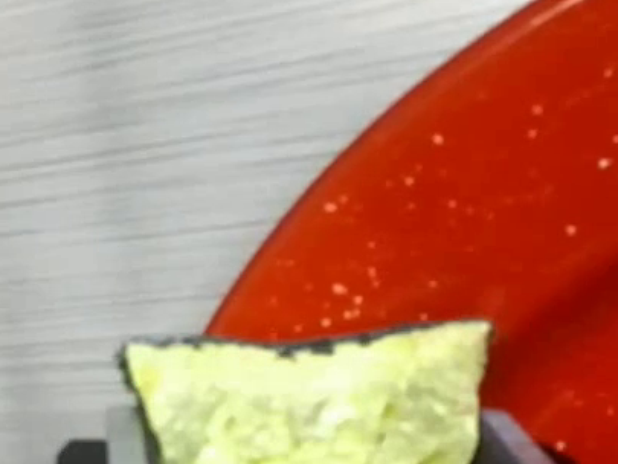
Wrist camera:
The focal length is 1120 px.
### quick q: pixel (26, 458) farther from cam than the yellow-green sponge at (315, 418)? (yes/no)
Yes.

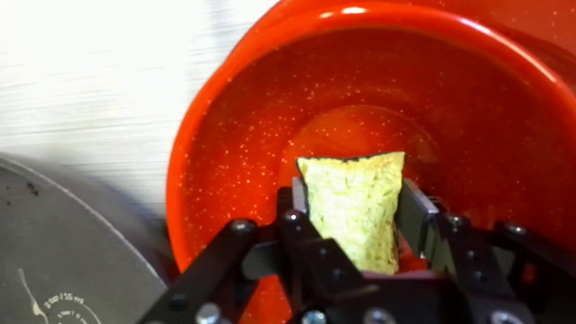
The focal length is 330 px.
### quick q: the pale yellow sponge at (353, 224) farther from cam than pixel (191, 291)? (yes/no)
Yes.

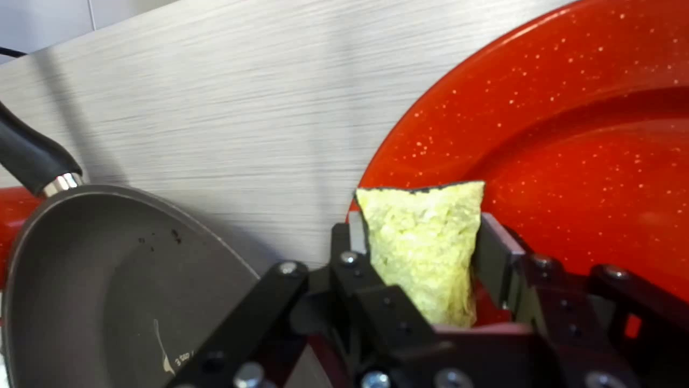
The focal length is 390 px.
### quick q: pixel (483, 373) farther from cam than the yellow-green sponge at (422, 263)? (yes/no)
No.

